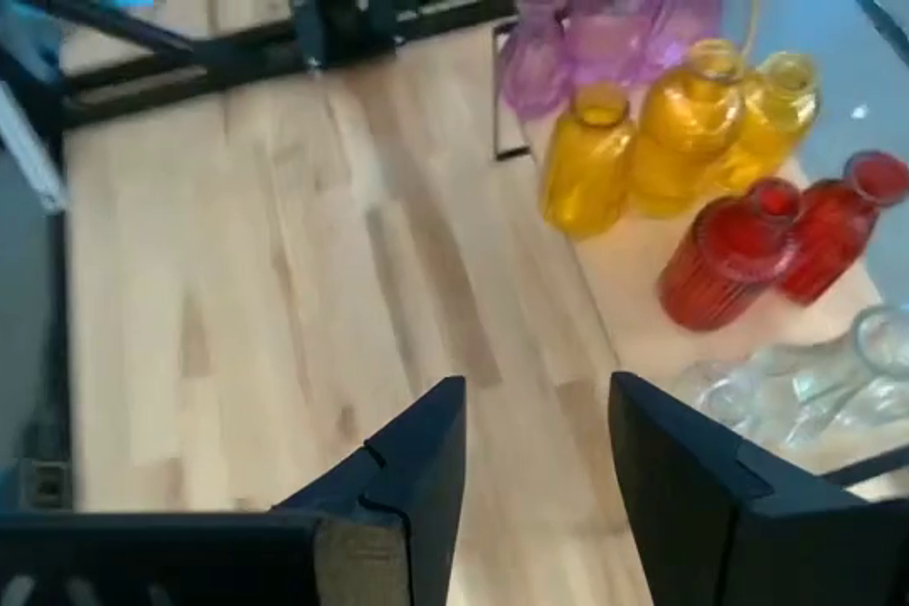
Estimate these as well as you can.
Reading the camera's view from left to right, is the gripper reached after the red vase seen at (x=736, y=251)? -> No
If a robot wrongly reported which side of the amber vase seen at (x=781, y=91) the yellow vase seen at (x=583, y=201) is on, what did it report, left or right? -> Right
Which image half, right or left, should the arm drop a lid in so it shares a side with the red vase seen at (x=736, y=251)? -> Right
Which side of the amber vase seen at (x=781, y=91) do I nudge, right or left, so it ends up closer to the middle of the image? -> Right
